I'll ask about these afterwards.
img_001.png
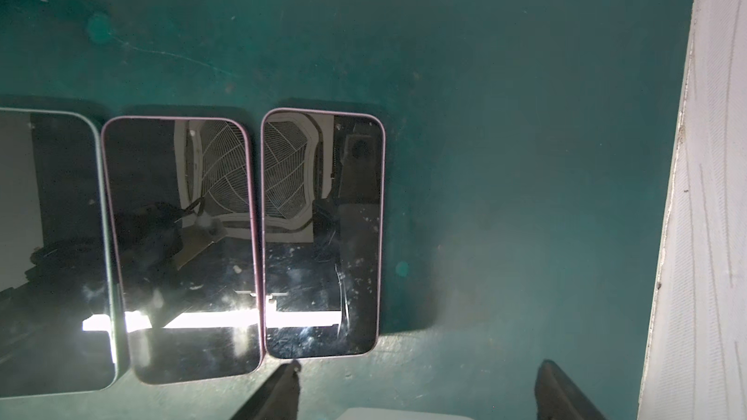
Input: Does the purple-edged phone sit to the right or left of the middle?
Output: left
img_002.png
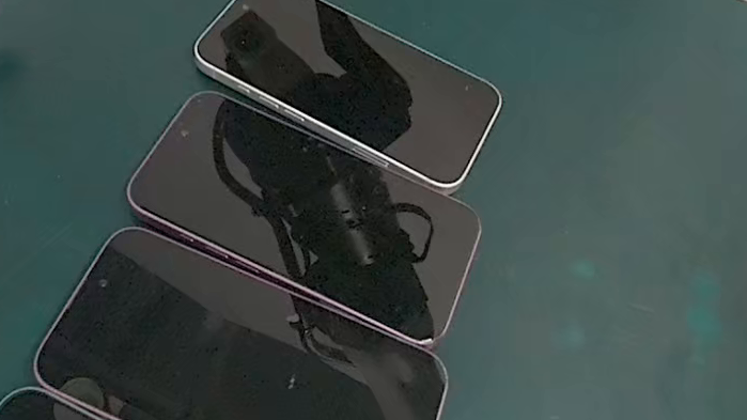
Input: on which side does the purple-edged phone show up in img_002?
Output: left
